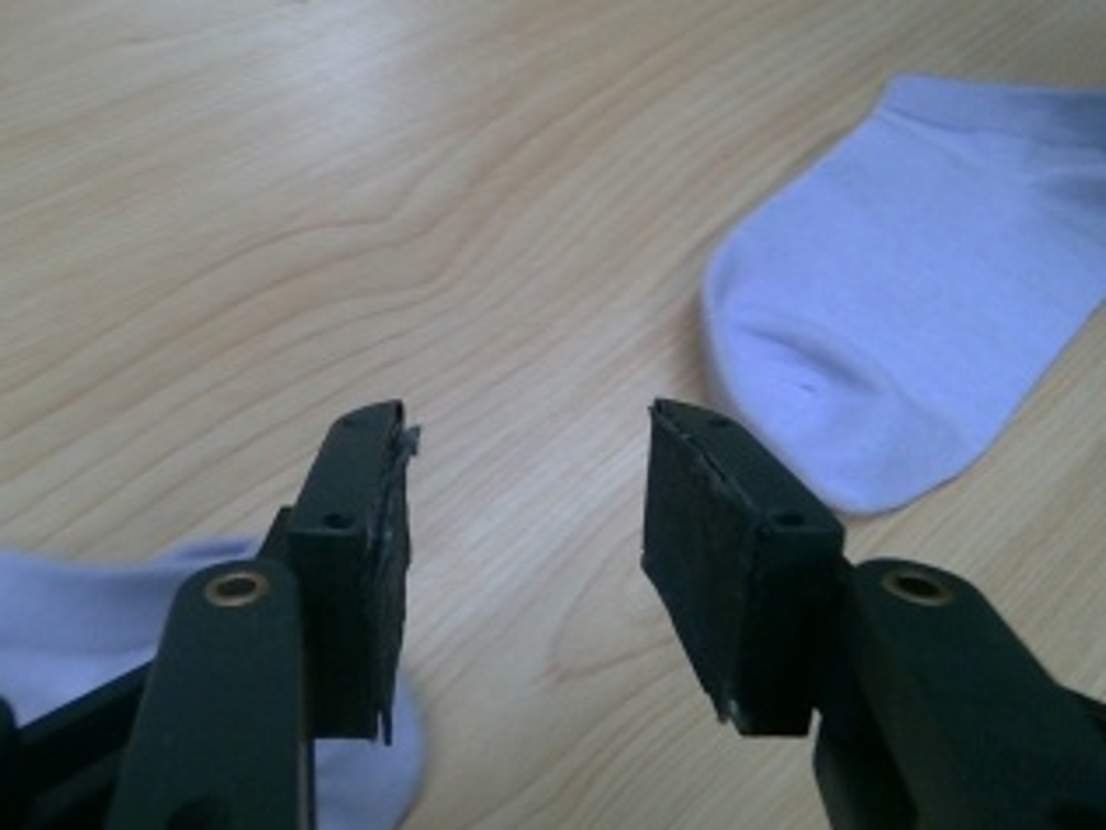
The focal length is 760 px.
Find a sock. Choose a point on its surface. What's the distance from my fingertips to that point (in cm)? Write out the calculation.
Where the fingertips would meet: pixel (482, 387), depth ≈ 10.8 cm
Sock: pixel (908, 281), depth ≈ 20.6 cm
Forward = object depth − fingertip depth = 20.6 − 10.8 = 9.8 cm
Right of the fingertips ≈ 12.1 cm
Down from the fingertips ≈ -3.3 cm
Distance = √(forward² + right² + down²) = √(9.8² + 12.1² + (-3.3)²) = 15.9 cm
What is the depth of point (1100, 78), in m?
0.255
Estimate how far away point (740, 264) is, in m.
0.202
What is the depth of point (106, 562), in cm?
16.0
